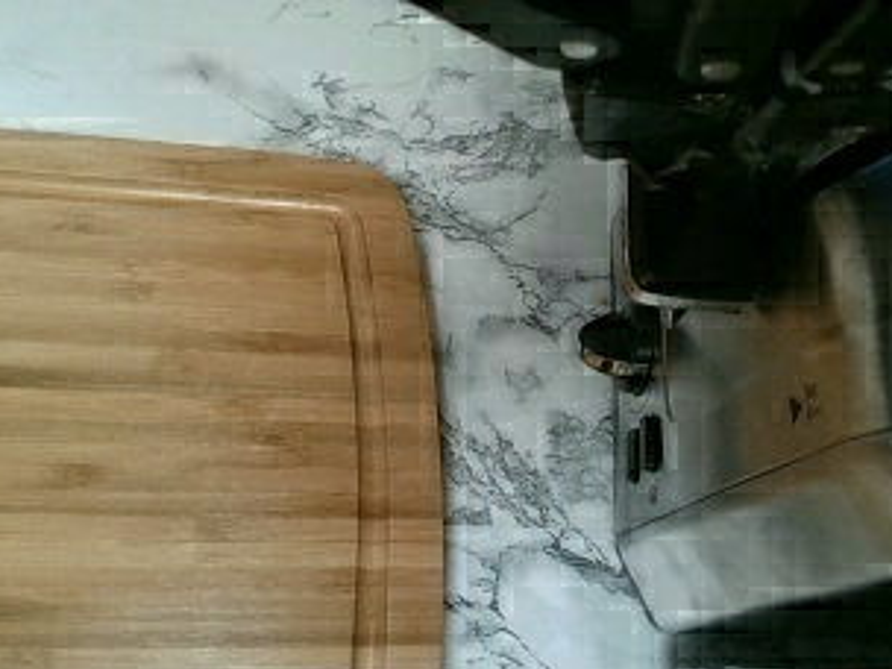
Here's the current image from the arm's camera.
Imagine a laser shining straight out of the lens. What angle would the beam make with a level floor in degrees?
69 deg

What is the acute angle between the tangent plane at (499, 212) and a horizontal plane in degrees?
0 deg

